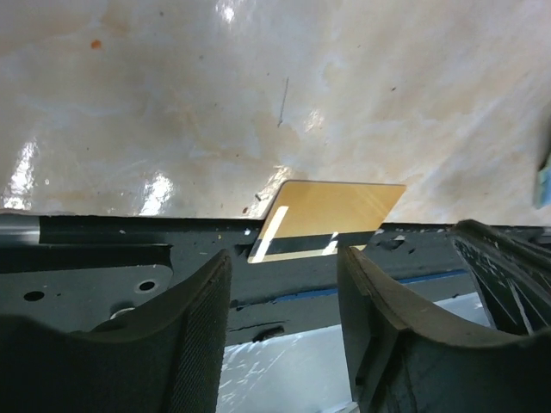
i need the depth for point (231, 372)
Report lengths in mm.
298 mm
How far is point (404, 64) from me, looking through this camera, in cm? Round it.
14 cm
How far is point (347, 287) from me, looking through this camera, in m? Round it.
0.13 m
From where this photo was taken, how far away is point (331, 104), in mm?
140 mm
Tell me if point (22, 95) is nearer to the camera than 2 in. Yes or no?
no
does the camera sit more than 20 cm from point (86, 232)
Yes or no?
no
